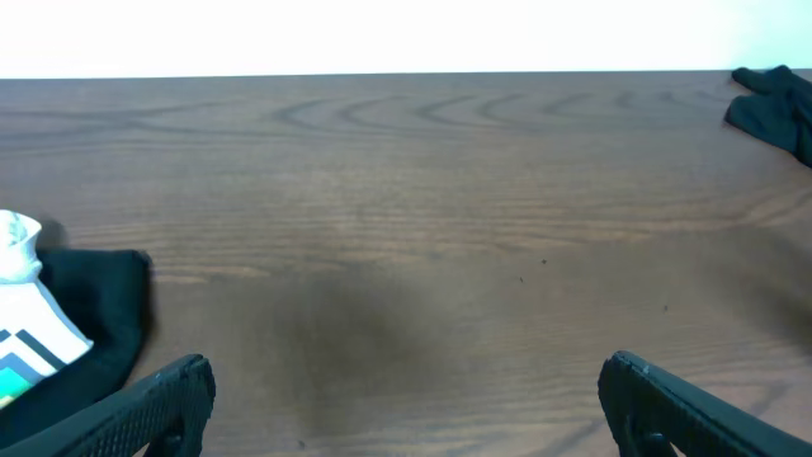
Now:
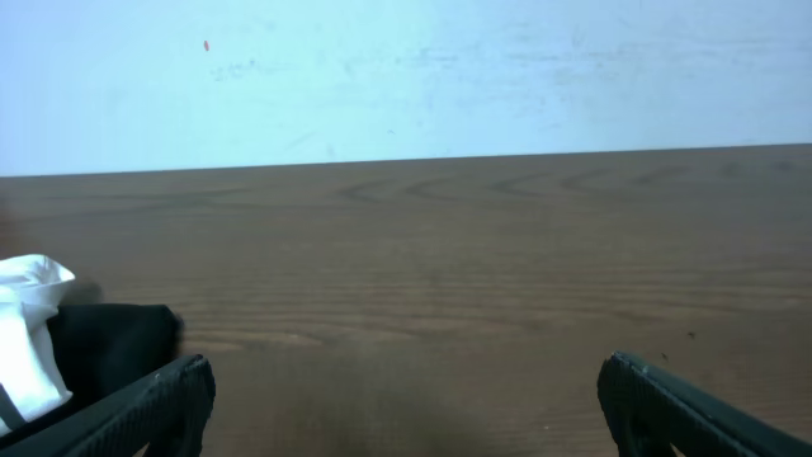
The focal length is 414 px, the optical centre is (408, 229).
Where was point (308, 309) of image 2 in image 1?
[257, 244]
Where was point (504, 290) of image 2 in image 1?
[415, 224]
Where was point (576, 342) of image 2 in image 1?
[463, 269]
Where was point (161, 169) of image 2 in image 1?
[76, 75]
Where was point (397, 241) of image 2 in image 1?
[329, 174]
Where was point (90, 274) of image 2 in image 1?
[46, 210]
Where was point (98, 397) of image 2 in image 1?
[105, 335]
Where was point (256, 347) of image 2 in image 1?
[218, 279]
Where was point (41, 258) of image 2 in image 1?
[7, 214]
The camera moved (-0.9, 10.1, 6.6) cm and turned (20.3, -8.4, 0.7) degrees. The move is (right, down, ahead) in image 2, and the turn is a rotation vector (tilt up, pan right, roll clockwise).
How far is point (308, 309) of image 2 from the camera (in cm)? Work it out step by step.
In image 1: (257, 244)
Lens distortion: small
With the camera's turn undone = (257, 244) rotated by (-20.3, 8.4, -0.7) degrees = (315, 397)
Shift in y = 397 - 309 = 88 px
Pixels from centre = 397 - 229 = 168 px
Depth = (focal length × move down - pixels from centre × move ahead) / shift = (414 × 10.1 - 168 × 6.6) / 88 = (4181.4 - 1108.8) / 88 = 3072.6 / 88 = 34.9 cm
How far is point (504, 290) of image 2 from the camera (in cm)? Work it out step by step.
In image 1: (415, 224)
Lens distortion: small
With the camera's turn undone = (415, 224) rotated by (-20.3, 8.4, -0.7) degrees = (480, 377)
Shift in y = 377 - 290 = 87 px
Pixels from centre = 377 - 229 = 148 px
Depth = (focal length × move down - pixels from centre × move ahead) / shift = (414 × 10.1 - 148 × 6.6) / 87 = (4181.4 - 976.8) / 87 = 3204.6 / 87 = 36.8 cm
